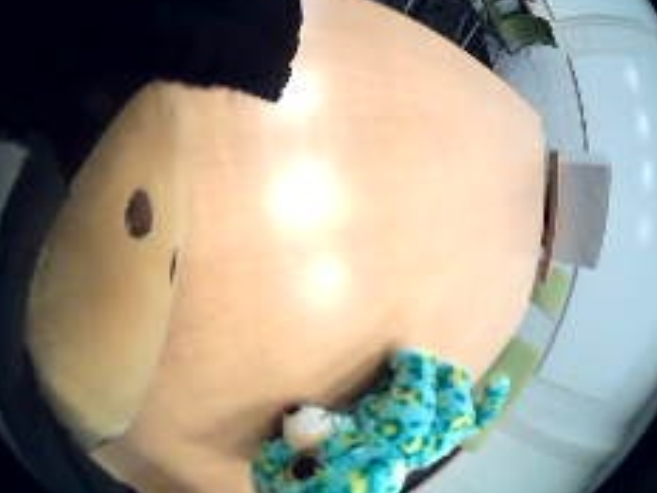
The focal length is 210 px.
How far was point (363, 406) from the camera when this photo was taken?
0.105 metres

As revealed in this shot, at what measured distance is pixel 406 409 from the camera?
0.091 metres

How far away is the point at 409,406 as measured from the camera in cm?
9.2

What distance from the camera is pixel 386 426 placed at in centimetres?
8.7
